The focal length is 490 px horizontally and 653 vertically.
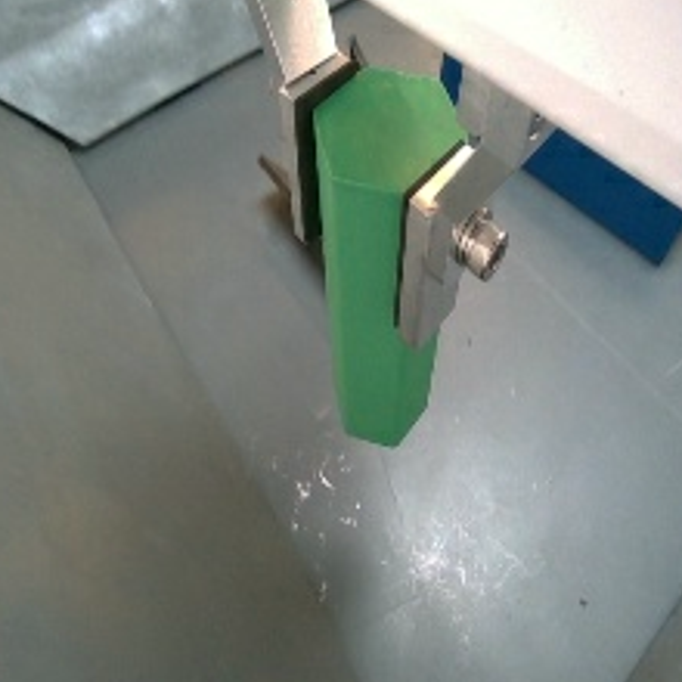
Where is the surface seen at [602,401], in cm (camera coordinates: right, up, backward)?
(18.2, -3.1, -33.0)

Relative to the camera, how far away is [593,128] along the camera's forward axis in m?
0.067

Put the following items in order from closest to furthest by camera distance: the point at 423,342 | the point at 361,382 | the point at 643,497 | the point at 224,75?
1. the point at 423,342
2. the point at 361,382
3. the point at 643,497
4. the point at 224,75

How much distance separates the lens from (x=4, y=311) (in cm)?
28.1

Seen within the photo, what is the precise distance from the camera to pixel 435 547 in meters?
0.293

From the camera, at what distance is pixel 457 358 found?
1.154 feet

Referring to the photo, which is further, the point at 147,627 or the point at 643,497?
the point at 643,497

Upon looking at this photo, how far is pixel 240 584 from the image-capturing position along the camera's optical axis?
0.251m

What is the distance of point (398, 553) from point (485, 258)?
21.6cm

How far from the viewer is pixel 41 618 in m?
0.186

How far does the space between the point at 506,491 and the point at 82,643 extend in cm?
24.0

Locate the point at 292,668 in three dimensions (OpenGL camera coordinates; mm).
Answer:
(-24, -122, -236)

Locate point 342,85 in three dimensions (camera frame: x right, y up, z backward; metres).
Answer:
(0.000, 0.053, -0.135)

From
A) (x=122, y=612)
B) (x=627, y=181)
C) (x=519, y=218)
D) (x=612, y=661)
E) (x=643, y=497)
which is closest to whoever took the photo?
(x=122, y=612)

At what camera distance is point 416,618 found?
0.903ft

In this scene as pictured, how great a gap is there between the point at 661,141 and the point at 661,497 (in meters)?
0.302

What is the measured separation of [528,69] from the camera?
0.070m

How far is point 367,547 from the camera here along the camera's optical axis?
295 mm

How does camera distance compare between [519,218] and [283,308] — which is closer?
[283,308]

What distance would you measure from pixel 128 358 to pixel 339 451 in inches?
5.73

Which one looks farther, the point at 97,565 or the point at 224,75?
the point at 224,75

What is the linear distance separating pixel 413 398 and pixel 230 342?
220 mm

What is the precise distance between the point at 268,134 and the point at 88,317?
0.749 feet
